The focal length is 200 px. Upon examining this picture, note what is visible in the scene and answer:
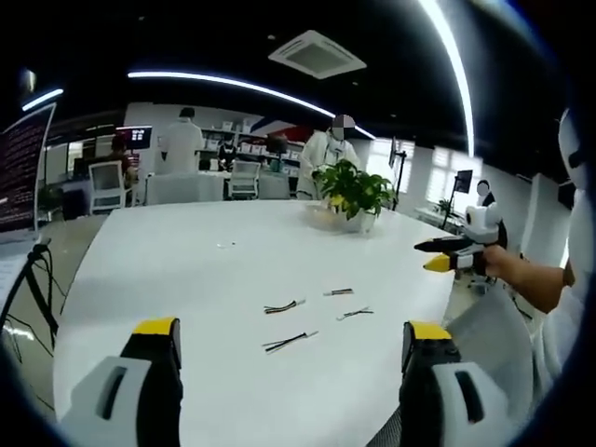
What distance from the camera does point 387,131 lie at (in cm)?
490.5

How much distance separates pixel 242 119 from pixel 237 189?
11.384 ft

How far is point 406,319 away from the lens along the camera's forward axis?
0.36 metres

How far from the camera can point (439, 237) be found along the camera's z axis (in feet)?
3.96

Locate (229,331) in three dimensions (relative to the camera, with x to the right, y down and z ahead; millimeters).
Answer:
(-108, 165, 282)

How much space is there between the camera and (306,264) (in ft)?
1.82

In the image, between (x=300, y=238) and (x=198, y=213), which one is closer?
(x=300, y=238)

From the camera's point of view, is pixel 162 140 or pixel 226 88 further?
pixel 226 88

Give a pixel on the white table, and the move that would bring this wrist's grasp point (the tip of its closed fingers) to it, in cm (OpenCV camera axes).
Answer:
[186, 270], offset (-25.9, 4.3, 29.3)

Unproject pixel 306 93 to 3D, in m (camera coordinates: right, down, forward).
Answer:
(0.265, -3.152, 3.685)

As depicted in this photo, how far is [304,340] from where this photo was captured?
11.58 inches

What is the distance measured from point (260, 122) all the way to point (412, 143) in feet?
15.81

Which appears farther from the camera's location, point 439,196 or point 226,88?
point 439,196

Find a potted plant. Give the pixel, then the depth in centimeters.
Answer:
[353, 191], 83.6 centimeters

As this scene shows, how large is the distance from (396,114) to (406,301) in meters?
4.71

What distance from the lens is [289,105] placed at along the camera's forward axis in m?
4.93

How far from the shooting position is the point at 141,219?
0.66 m

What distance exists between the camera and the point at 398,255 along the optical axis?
28.45 inches

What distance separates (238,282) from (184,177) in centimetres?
88.3
